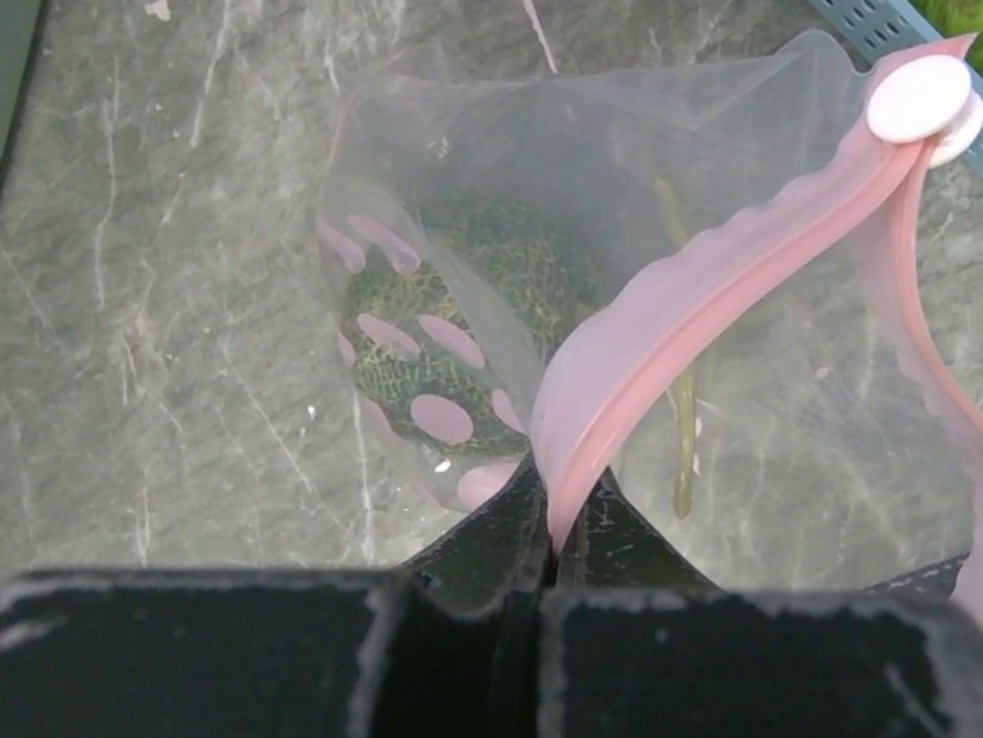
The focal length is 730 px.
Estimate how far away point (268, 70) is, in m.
0.379
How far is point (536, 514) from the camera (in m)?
0.098
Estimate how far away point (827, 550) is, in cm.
42.9
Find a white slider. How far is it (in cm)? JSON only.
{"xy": [926, 104], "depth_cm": 11.1}
